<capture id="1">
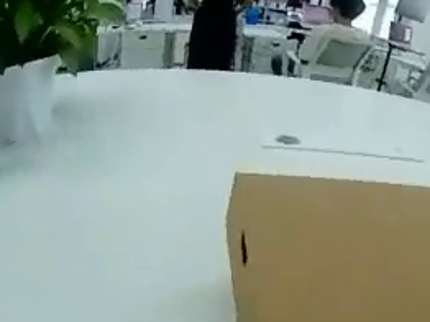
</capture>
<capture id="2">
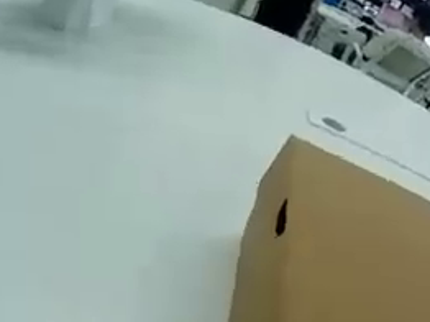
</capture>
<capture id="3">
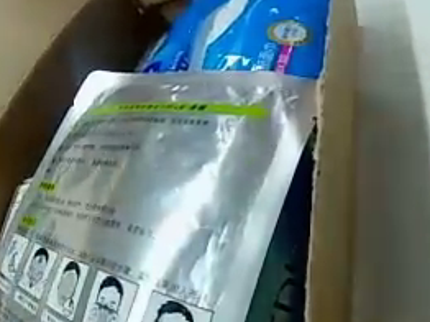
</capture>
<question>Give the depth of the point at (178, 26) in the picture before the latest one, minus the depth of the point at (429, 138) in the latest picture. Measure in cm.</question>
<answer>53.1</answer>
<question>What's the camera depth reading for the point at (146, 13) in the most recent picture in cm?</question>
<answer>23.6</answer>
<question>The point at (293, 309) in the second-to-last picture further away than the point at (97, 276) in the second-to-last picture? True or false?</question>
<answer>false</answer>
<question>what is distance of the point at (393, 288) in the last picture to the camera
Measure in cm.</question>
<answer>11.1</answer>
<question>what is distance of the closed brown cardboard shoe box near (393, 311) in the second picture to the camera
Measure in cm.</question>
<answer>10.9</answer>
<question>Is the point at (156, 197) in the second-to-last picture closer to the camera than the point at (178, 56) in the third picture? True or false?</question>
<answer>false</answer>
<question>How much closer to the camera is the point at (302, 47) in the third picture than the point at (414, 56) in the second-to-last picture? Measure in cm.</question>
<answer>188.7</answer>
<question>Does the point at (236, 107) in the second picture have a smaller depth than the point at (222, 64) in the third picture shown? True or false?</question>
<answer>false</answer>
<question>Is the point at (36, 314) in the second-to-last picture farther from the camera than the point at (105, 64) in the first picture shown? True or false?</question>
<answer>false</answer>
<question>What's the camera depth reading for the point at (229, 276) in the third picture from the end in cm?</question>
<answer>26.2</answer>
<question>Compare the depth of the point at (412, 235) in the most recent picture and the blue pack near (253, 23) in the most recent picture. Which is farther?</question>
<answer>blue pack near (253, 23) in the most recent picture</answer>
